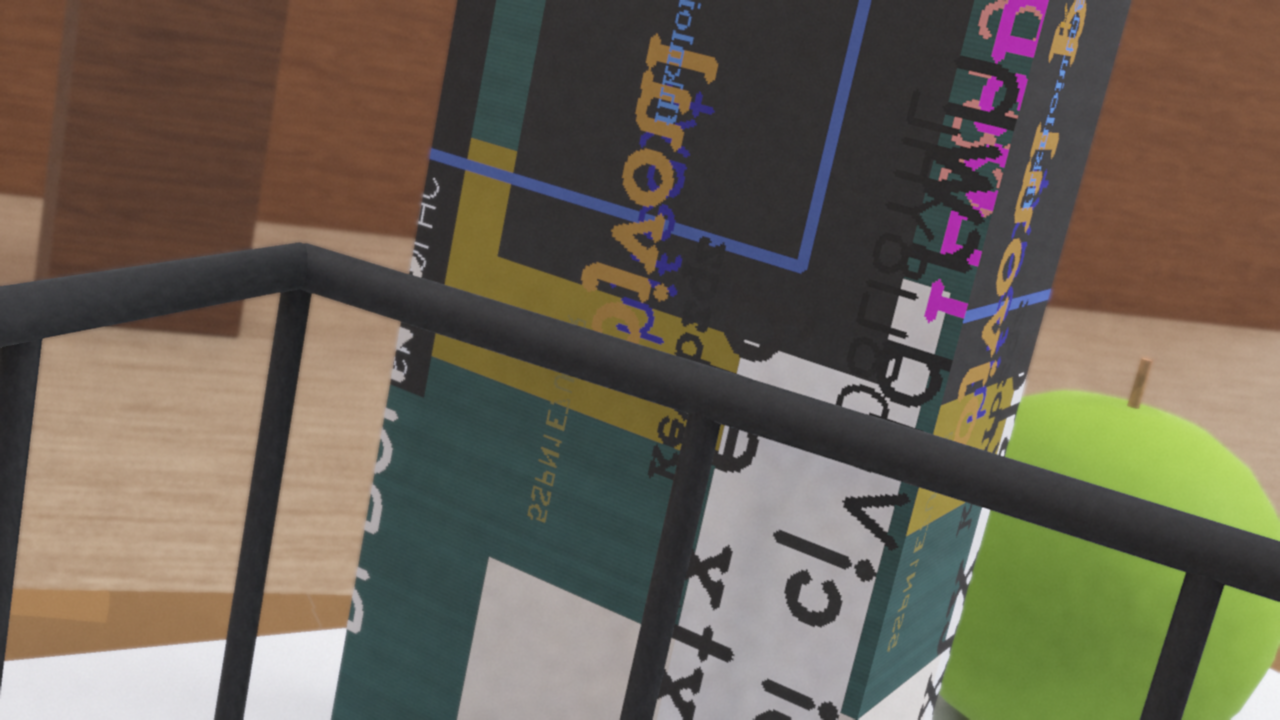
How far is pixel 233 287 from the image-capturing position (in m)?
0.194

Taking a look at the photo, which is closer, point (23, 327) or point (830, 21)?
point (23, 327)

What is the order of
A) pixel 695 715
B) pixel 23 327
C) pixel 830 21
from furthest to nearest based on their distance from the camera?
pixel 695 715 → pixel 830 21 → pixel 23 327

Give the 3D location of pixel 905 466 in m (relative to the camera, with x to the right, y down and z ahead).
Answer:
(0.030, 0.012, 0.181)

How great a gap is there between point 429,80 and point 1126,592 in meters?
3.613

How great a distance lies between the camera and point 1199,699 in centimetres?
29.9

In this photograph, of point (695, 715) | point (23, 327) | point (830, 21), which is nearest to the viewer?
point (23, 327)

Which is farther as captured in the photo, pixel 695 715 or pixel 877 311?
pixel 695 715

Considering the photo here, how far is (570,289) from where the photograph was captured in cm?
22.7

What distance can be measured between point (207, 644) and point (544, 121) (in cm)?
13.3

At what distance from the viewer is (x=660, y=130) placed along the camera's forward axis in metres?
0.216

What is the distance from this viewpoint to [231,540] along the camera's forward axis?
1.943 m

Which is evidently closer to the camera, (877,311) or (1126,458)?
(877,311)

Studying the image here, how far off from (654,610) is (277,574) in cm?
174.7

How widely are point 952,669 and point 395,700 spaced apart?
0.117 metres

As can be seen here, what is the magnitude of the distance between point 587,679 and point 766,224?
0.238 ft

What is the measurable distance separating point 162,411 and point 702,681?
7.309 feet

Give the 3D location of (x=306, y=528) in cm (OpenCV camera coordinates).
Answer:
(-42.3, 21.4, 202.7)

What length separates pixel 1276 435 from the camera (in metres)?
3.777

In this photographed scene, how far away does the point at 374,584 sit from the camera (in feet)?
0.824

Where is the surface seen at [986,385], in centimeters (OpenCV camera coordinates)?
(4.7, 0.3, 21.6)

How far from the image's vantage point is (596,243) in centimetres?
22.3

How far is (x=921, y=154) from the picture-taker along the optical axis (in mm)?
198
